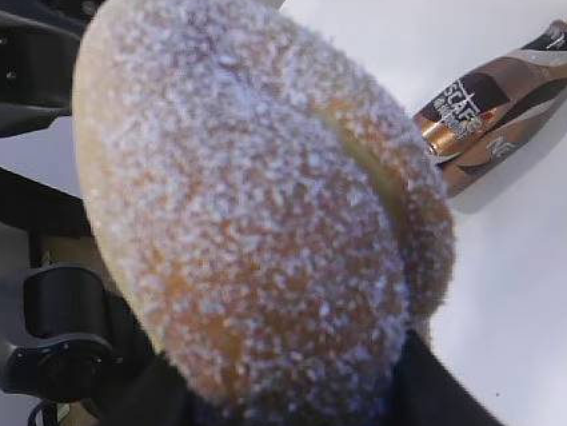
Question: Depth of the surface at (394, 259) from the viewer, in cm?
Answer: That's 9.2 centimetres.

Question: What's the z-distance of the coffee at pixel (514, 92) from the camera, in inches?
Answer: The depth is 16.0 inches.

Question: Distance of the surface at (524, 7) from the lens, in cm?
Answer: 48.4 centimetres from the camera.

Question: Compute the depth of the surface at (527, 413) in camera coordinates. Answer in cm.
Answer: 37.5 centimetres.

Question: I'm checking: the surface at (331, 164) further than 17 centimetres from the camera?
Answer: Nope

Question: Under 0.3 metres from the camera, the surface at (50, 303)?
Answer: Nope

